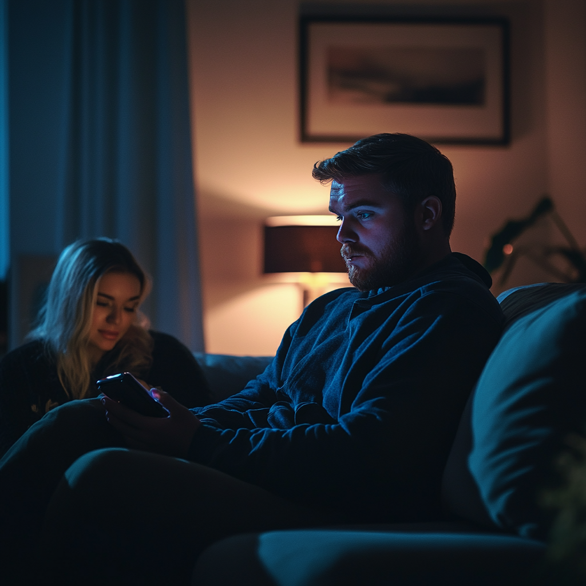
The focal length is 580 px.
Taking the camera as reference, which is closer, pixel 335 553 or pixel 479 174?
pixel 335 553

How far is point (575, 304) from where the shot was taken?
776mm

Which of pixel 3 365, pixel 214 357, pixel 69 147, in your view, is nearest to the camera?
pixel 3 365

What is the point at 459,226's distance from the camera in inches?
130

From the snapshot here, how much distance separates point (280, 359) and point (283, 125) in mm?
2203

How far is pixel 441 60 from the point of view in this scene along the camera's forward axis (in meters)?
3.26

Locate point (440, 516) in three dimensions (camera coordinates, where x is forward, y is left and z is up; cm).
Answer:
(90, -23, -35)

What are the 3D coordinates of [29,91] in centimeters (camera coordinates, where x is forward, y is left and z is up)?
(313, 141, 108)

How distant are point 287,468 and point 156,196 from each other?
2521 mm

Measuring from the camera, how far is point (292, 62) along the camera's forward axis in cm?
328

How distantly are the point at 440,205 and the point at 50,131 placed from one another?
262cm

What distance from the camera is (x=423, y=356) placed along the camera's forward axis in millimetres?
894

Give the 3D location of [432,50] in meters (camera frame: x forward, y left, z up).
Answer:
(3.26, -0.78, 1.35)

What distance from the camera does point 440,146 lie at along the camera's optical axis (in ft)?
10.8

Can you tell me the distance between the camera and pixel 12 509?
0.92 m

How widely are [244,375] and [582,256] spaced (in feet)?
6.19

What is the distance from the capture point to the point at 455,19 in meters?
3.25

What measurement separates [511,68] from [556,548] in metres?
3.40

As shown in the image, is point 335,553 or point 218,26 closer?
point 335,553

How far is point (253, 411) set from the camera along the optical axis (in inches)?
50.2

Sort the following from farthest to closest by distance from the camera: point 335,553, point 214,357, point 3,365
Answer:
point 214,357, point 3,365, point 335,553

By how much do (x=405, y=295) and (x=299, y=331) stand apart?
36 cm
